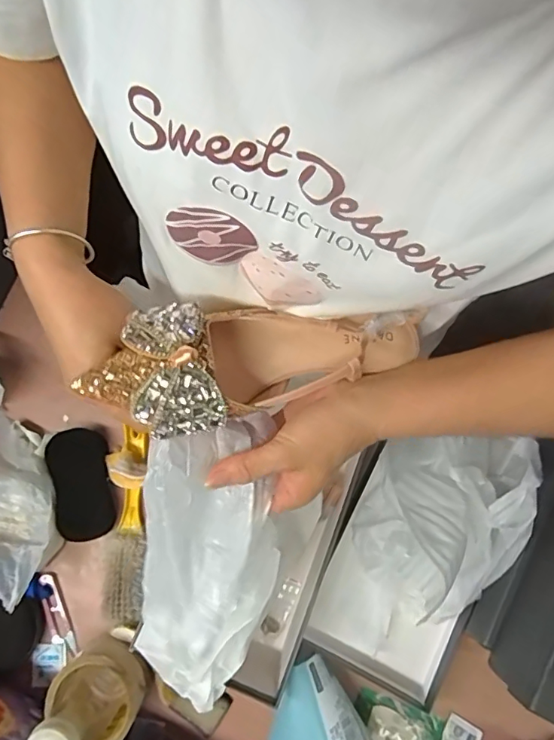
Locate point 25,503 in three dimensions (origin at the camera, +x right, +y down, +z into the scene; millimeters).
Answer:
(-272, 145, 547)

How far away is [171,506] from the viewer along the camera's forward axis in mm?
346

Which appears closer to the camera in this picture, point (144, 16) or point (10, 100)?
point (144, 16)

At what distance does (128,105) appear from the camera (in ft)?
0.81

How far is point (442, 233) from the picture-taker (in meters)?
0.24

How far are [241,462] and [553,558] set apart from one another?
1.119 ft

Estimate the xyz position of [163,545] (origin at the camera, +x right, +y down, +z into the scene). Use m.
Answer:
(-0.082, 0.128, 0.367)

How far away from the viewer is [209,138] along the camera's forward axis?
9.36 inches

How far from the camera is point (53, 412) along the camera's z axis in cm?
62.3

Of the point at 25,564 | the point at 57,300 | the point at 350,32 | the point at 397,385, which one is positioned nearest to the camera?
the point at 350,32

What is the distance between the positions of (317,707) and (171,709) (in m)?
0.16

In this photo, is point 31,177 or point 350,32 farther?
point 31,177

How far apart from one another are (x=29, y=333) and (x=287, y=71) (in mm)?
545

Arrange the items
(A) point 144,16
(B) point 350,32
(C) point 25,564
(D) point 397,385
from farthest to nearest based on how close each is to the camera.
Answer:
(C) point 25,564, (D) point 397,385, (A) point 144,16, (B) point 350,32

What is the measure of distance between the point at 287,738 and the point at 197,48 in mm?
592

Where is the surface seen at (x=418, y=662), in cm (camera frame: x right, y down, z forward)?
(16.0, 33.1, 57.1)

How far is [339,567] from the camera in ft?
1.94

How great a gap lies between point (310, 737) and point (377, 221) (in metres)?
0.52

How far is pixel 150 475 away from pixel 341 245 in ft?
0.62

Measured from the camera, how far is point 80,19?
23.1cm

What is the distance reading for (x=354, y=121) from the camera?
208 millimetres

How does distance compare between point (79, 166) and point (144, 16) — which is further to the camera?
point (79, 166)

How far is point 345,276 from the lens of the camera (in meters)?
0.29
